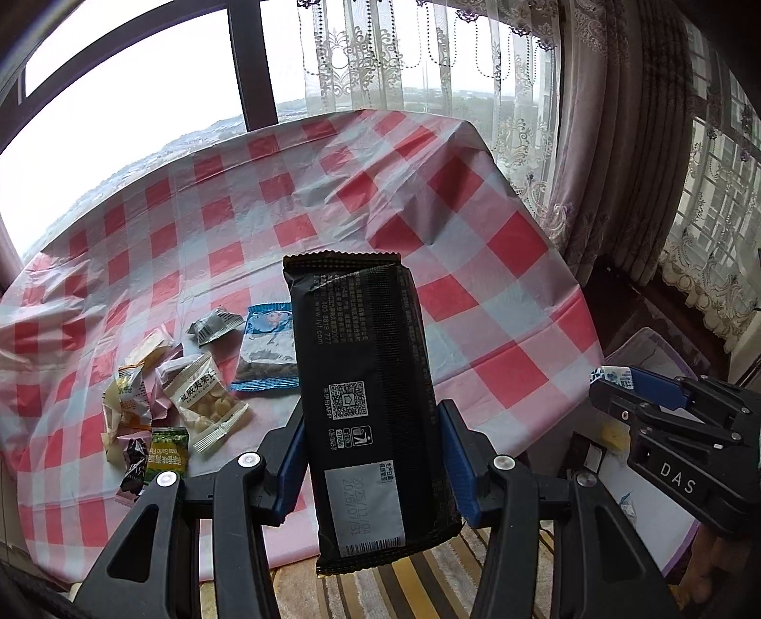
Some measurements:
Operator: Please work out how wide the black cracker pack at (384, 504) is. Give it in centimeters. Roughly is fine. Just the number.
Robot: 5
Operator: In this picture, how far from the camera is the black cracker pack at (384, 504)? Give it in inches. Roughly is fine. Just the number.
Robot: 4
